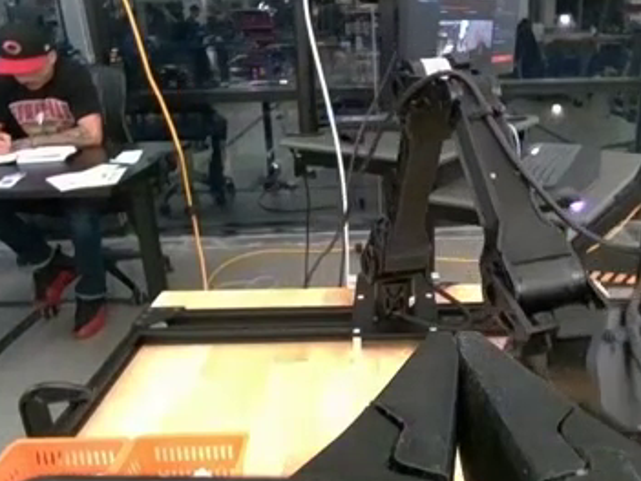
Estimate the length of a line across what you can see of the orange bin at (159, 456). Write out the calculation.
Physical span ≈ 11.1 cm
Edges: (125, 455), (243, 455)
Span in the image = 243 - 125 = 118 px
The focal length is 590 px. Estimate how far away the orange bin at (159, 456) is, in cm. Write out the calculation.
Distance from the camera = focal length × physical span / span in the image = 590 × 11.1 / 118 = 55.5 cm
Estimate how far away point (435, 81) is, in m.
0.564
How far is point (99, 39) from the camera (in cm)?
295.7
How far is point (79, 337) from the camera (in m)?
2.483
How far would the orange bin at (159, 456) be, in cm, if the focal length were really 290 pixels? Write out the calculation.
Distance from the camera = focal length × physical span / span in the image = 290 × 11.1 / 118 = 27.3 cm
